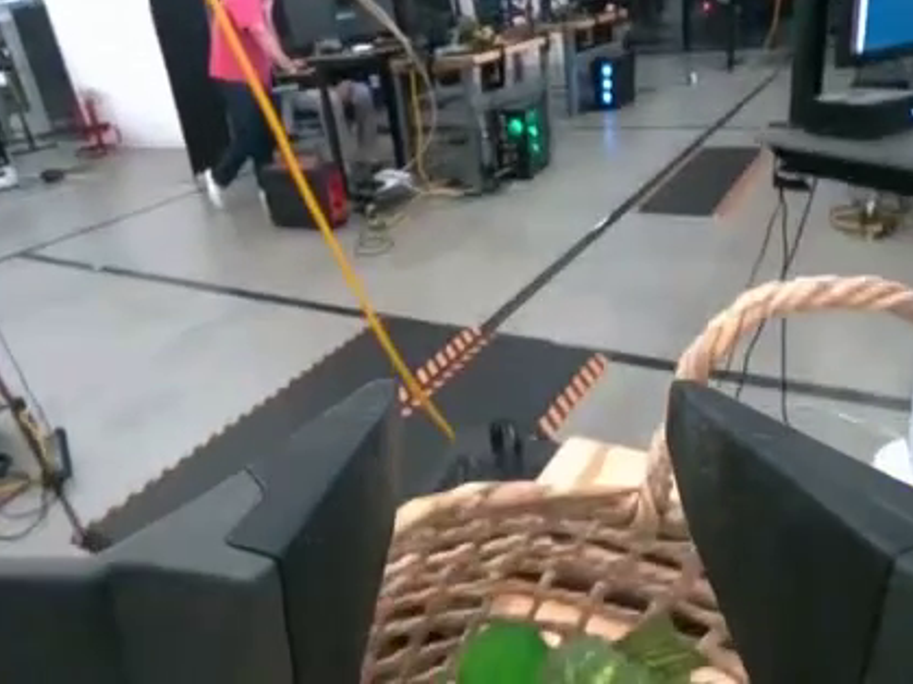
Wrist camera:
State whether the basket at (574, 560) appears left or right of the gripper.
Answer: right
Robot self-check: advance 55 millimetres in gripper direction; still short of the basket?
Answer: Yes.
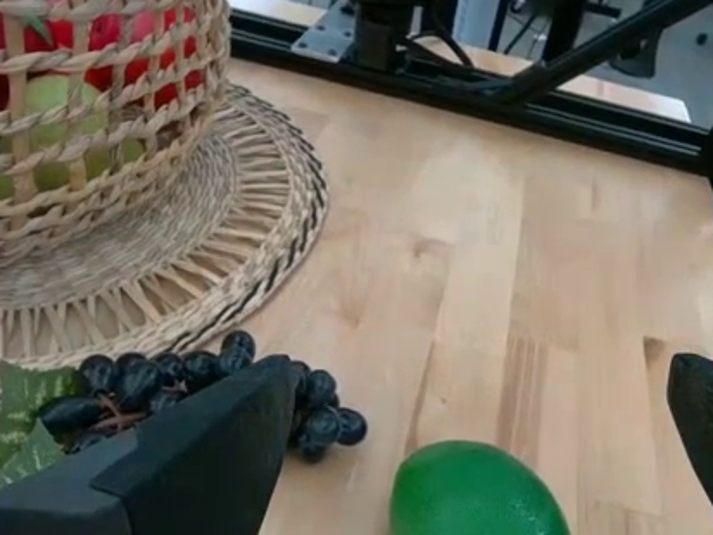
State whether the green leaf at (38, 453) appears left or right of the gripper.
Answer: left
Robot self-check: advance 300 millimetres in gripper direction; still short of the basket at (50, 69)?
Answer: No.
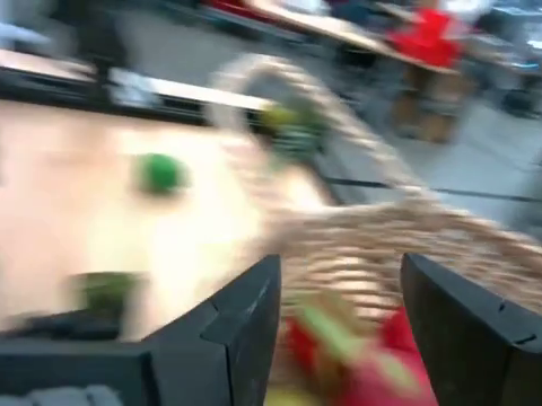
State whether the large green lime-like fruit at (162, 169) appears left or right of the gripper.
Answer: left
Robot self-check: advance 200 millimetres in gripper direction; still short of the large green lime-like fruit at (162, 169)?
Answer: Yes.
